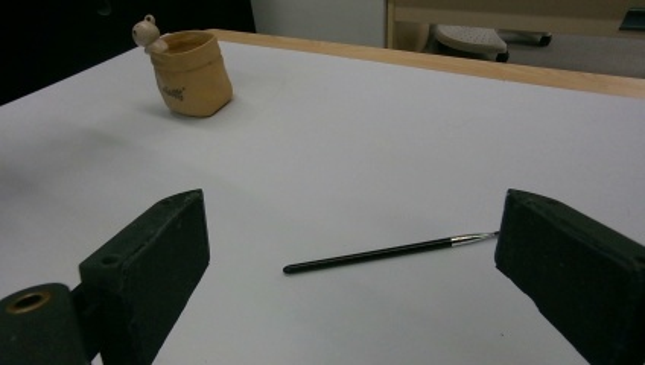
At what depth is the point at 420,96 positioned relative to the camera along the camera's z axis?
373 millimetres

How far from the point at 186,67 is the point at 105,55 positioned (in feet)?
3.27

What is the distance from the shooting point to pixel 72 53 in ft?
3.34

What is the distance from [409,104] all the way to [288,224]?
20.3 centimetres

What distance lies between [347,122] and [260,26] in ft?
5.10

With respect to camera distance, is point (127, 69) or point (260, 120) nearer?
point (260, 120)

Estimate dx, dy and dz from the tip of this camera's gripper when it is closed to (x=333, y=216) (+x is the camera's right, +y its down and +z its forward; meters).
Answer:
(0.001, 0.020, 0.141)

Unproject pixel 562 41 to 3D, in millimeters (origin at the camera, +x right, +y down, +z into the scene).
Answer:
(1334, -780, 1820)

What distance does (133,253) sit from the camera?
0.06m

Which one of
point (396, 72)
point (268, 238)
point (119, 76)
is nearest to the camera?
point (268, 238)

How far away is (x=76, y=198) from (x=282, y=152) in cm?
19.2

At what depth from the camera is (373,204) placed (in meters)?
0.26

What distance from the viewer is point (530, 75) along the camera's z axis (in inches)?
16.55

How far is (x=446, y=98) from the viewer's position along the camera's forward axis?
1.198 feet

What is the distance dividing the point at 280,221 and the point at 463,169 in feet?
0.52

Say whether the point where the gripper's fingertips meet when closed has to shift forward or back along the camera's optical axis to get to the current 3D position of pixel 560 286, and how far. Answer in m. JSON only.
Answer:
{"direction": "back", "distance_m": 0.038}

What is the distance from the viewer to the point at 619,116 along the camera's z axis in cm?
30.9

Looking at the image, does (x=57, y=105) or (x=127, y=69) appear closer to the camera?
(x=57, y=105)

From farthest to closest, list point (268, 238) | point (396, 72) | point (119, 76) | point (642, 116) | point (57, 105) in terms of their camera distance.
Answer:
point (119, 76) → point (57, 105) → point (396, 72) → point (642, 116) → point (268, 238)

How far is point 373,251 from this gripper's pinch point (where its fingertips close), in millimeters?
121

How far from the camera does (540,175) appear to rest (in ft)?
0.86

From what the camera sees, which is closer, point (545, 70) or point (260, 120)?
point (260, 120)

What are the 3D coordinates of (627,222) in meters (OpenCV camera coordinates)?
(0.207, 0.027, 0.222)

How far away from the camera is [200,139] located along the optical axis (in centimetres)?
35.4

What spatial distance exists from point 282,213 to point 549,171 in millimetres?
218

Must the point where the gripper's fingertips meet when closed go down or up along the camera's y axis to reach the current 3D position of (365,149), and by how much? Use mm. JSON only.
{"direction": "up", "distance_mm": 37}

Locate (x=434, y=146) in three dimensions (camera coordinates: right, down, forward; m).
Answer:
(0.103, -0.033, 0.303)
